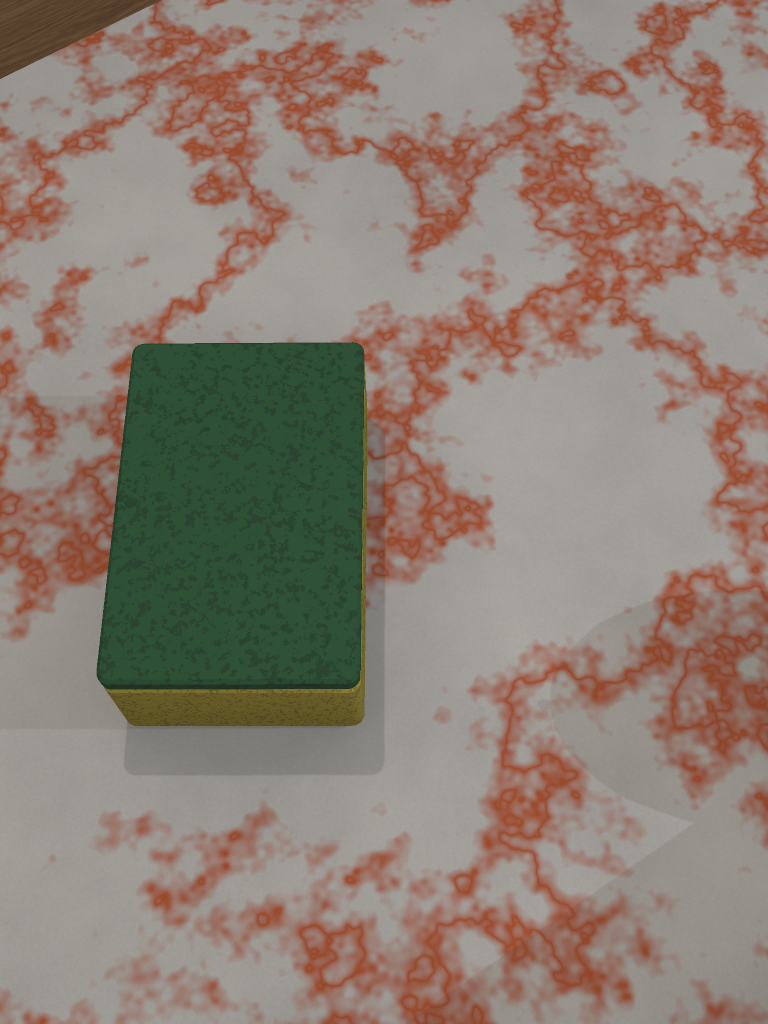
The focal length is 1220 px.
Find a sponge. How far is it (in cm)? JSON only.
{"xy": [240, 537], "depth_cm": 32.0}
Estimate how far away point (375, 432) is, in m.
0.38
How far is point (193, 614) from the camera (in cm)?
31.0
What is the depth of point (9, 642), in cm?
35.0
